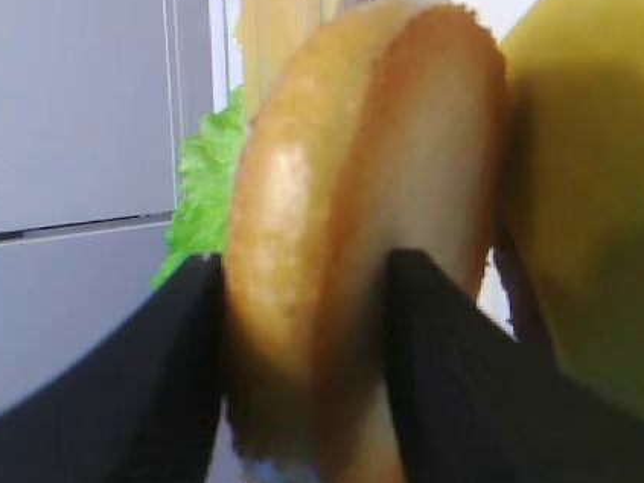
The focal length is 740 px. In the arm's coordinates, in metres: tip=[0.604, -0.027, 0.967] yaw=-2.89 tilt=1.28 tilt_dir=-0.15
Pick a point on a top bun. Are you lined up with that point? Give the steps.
Top bun: pixel (357, 273)
Going straight down, the gripper lands at: (594, 311)
Error right in the picture ≈ 0.015 m, ignoring height (the point only appears left of the landing spot because of the viewpoint)
Error up in the picture ≈ 0.012 m
Picture right, in the arm's axes = (cos(yaw), sin(yaw)) = (cos(-2.89), sin(-2.89)) = (-0.969, -0.249)
Picture up, in the arm's axes = (-sin(yaw), cos(yaw)) = (0.249, -0.969)
Move = error right × picture right + error up × picture up = 0.015 × (-0.969, -0.249) + 0.012 × (0.249, -0.969) = (-0.012, -0.015) m
Goal = tip + move = (0.604, -0.027) + (-0.012, -0.015) = (0.592, -0.042) m
Distance to move = √((-0.012)² + (-0.015)²) = 0.019 m
Lined up (within 0.02 m)? 0.019 < 0.02, so yes
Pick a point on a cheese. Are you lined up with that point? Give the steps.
Cheese: pixel (638, 244)
Going straight down, the gripper lands at: (594, 311)
Error right in the picture ≈ 0.012 m
Error up in the picture ≈ 0.014 m
Picture right, in the arm's axes = (cos(yaw), sin(yaw)) = (cos(-2.89), sin(-2.89)) = (-0.969, -0.249)
Picture up, in the arm's axes = (-sin(yaw), cos(yaw)) = (0.249, -0.969)
Move = error right × picture right + error up × picture up = 0.012 × (-0.969, -0.249) + 0.014 × (0.249, -0.969) = (-0.008, -0.017) m
Goal = tip + move = (0.604, -0.027) + (-0.008, -0.017) = (0.596, -0.044) m
Distance to move = √((-0.008)² + (-0.017)²) = 0.019 m
Lined up (within 0.02 m)? 0.019 < 0.02, so yes
